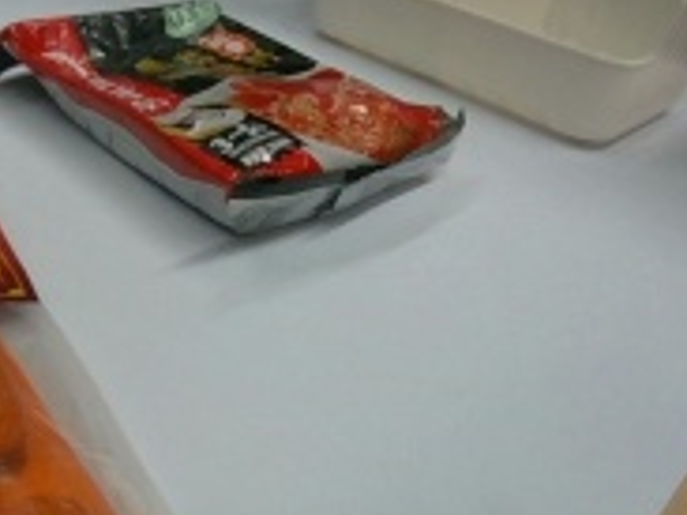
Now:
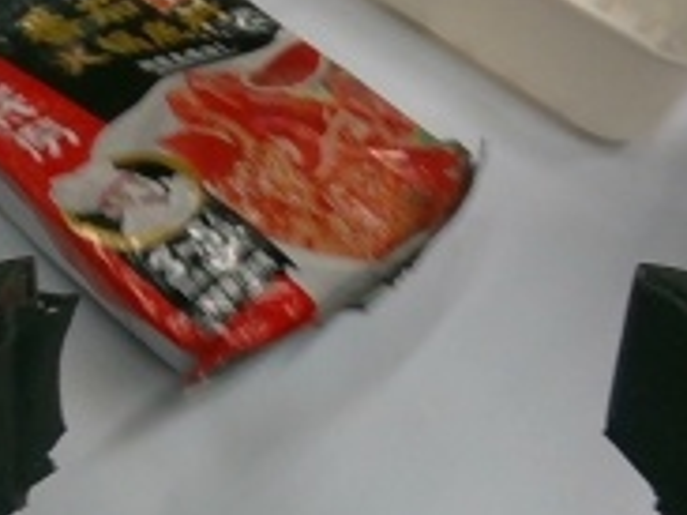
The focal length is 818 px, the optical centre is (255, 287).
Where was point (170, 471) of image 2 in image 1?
[223, 280]
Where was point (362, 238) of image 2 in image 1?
[359, 142]
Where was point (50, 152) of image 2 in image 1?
[149, 108]
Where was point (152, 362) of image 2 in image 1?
[215, 227]
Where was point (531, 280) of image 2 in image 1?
[512, 211]
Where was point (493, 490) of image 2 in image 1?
[466, 309]
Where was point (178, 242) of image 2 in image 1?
[230, 132]
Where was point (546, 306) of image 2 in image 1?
[523, 225]
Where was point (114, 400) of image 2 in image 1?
[185, 245]
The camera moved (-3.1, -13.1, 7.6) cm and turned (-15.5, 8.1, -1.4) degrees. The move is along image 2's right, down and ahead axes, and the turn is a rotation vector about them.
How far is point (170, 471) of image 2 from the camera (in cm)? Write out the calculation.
Same point in image 1: (223, 280)
Lens distortion: small
Corrected for the turn = (223, 280) rotated by (15.5, -8.1, 1.4) degrees = (104, 48)
Disparity in y = 48 - 471 = -423 px
Pixels from centre = 48 - 287 = -239 px
Depth = (focal length * move down - pixels from centre * move ahead) / disparity = (818 * (-13.1) - (-239) * 7.6) / (-423) = (-10715.8 - (-1816.4)) / (-423) = -8899.4 / (-423) = 21.0 cm
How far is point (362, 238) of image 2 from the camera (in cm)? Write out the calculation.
Same point in image 1: (359, 142)
Lens distortion: small
Corrected for the turn = (359, 142) rotated by (15.5, -8.1, 1.4) degrees = (253, -100)
Disparity in y = -100 - 238 = -338 px
Pixels from centre = -100 - 287 = -387 px
Depth = (focal length * move down - pixels from centre * move ahead) / disparity = (818 * (-13.1) - (-387) * 7.6) / (-338) = (-10715.8 - (-2941.2)) / (-338) = -7774.6 / (-338) = 23.0 cm
